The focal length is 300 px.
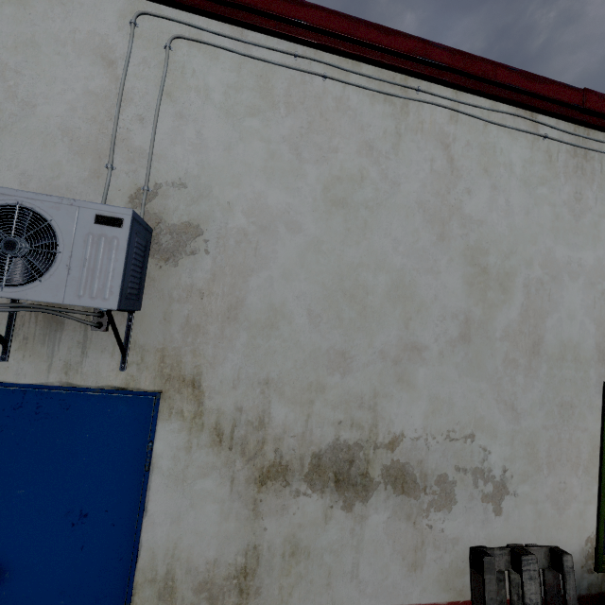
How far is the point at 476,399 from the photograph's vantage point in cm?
241

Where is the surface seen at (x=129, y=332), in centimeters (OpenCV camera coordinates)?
(-111, 19, 194)

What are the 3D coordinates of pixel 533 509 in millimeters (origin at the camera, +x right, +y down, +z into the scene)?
(1882, 1689, 2463)

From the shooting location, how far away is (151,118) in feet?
6.66

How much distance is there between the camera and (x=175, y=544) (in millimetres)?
1943

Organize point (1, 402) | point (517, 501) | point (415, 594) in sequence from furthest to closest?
point (517, 501)
point (415, 594)
point (1, 402)

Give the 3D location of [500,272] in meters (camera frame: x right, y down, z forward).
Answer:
(1.64, -0.25, 2.50)

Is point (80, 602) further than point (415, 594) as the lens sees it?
No

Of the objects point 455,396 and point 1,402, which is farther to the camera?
point 455,396

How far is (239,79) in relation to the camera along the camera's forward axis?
216cm

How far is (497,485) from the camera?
2.41 metres

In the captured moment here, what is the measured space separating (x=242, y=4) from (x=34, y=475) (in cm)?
339

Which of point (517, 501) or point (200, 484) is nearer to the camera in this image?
point (200, 484)

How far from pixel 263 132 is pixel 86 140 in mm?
1146

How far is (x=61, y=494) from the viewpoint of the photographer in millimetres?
1896

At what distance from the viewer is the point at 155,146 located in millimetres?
2027

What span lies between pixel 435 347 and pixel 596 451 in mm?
1779

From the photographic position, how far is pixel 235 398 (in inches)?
80.9

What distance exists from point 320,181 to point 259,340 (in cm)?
125

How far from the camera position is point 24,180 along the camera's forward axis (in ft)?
6.14

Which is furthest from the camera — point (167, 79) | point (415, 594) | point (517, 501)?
point (517, 501)

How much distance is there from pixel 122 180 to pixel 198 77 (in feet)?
2.96

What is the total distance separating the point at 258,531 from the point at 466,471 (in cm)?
163
